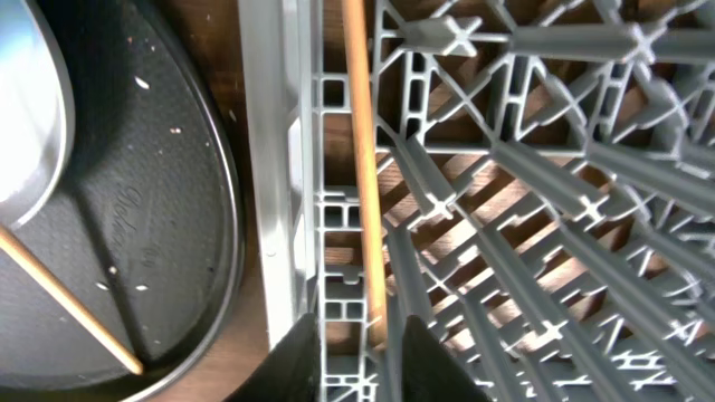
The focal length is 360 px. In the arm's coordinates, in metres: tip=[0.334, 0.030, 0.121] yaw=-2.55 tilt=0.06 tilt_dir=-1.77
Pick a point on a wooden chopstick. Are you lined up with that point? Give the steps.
Wooden chopstick: at (20, 255)
Where the gripper would land: (346, 177)
Offset right in the picture ≈ -0.183 m
Offset up in the picture ≈ -0.036 m
Picture right, in the arm's axes = (cos(yaw), sin(yaw)) = (cos(-2.55), sin(-2.55)) = (-0.830, -0.558)
Picture up, in the arm's axes = (-sin(yaw), cos(yaw)) = (0.558, -0.830)
Move = offset right * picture right + offset up * picture up = -0.183 * (-0.830, -0.558) + (-0.036) * (0.558, -0.830) = (0.132, 0.132) m
New position = tip + move = (0.334, 0.030) + (0.132, 0.132) = (0.466, 0.162) m
Length of the move = sqrt(0.132^2 + 0.132^2) = 0.187 m
Lined up (within 0.02 m)? 0.187 >= 0.02, so no
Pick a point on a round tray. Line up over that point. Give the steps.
Round tray: at (135, 230)
Where the gripper would land: (346, 177)
Offset right in the picture ≈ -0.131 m
Offset up in the picture ≈ -0.034 m
Picture right, in the arm's axes = (cos(yaw), sin(yaw)) = (cos(-2.55), sin(-2.55)) = (-0.830, -0.558)
Picture up, in the arm's axes = (-sin(yaw), cos(yaw)) = (0.558, -0.830)
Move = offset right * picture right + offset up * picture up = -0.131 * (-0.830, -0.558) + (-0.034) * (0.558, -0.830) = (0.090, 0.101) m
New position = tip + move = (0.334, 0.030) + (0.090, 0.101) = (0.424, 0.131) m
Length of the move = sqrt(0.090^2 + 0.101^2) = 0.135 m
Lined up before moving (within 0.02 m)? 0.135 >= 0.02, so no
